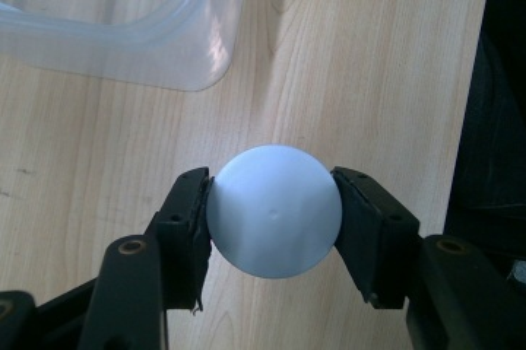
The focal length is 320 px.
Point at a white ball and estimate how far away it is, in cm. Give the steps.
Pixel: (273, 210)
Edge pixels: (214, 241), (334, 181)
Size in the image = √((334 - 214)² + (241 - 181)²) = 134 px
Real size ≈ 3.5 cm
Depth = focal length · real size / size in the image = 320 · 3.5 / 134 = 8.4 cm
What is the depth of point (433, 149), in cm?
20.3
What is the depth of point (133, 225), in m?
0.23
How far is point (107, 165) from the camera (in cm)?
23.1
